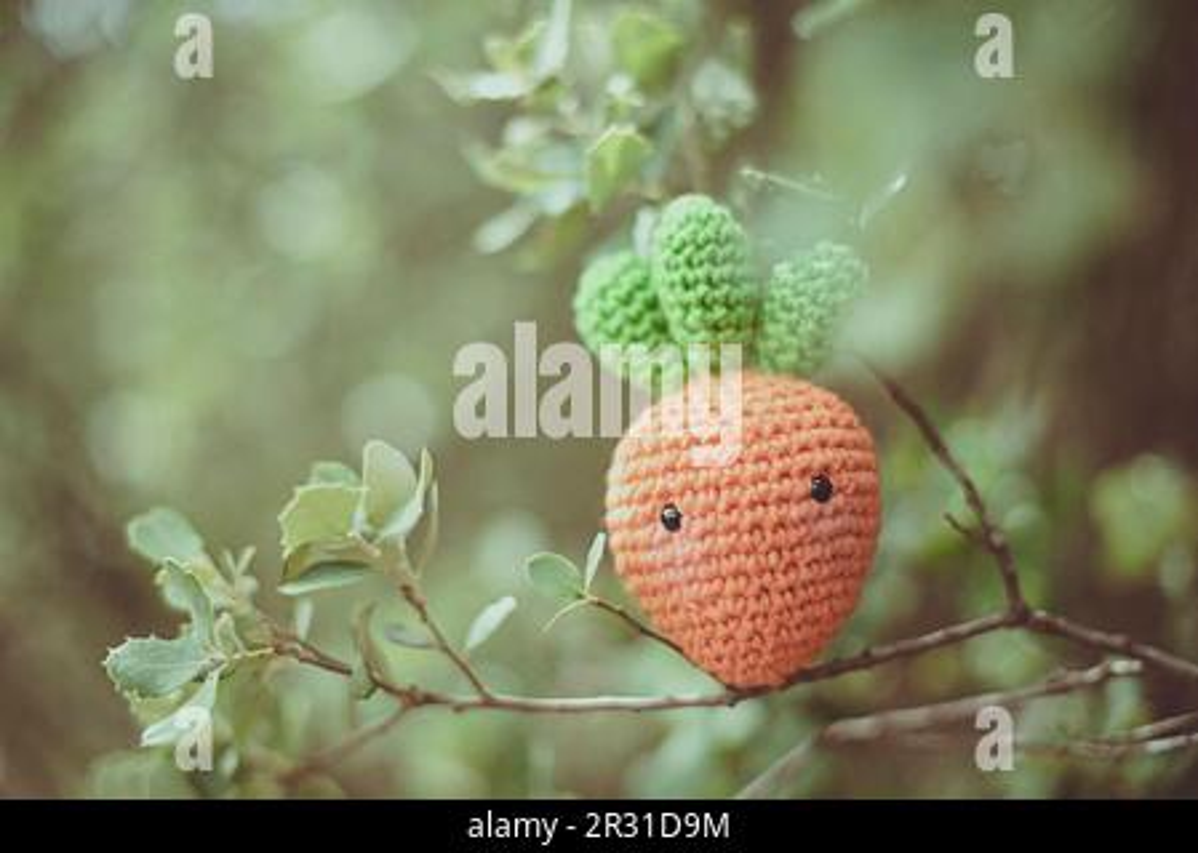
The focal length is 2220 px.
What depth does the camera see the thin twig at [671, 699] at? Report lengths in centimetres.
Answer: 44.1
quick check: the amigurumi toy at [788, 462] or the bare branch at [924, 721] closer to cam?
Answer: amigurumi toy
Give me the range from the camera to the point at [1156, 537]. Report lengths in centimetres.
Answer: 62.9
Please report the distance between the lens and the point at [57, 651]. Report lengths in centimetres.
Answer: 68.9
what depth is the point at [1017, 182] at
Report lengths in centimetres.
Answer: 67.2
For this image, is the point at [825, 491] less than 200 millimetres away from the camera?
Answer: No
